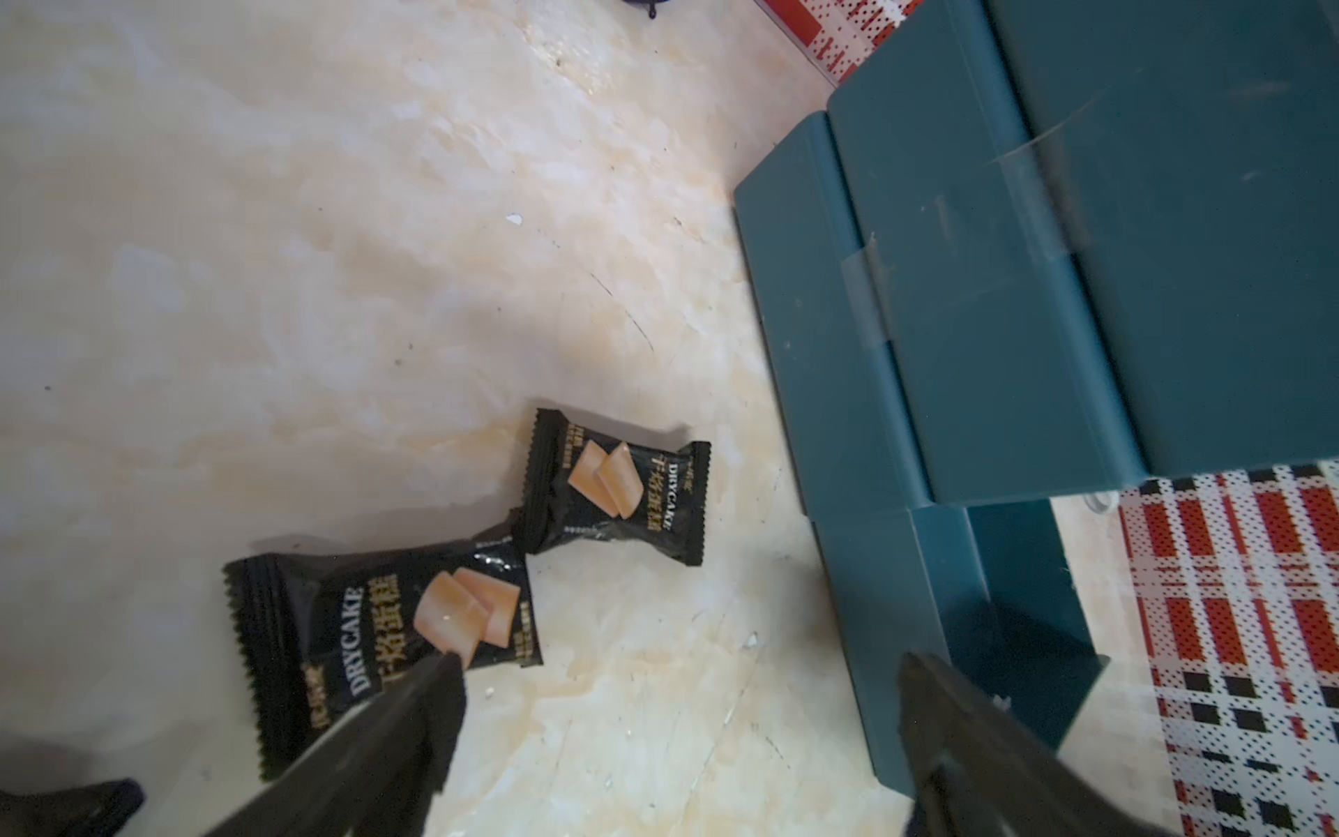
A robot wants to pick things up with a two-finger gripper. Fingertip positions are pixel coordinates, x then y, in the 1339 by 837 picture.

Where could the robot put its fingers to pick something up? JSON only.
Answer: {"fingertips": [[477, 489], [520, 706]]}

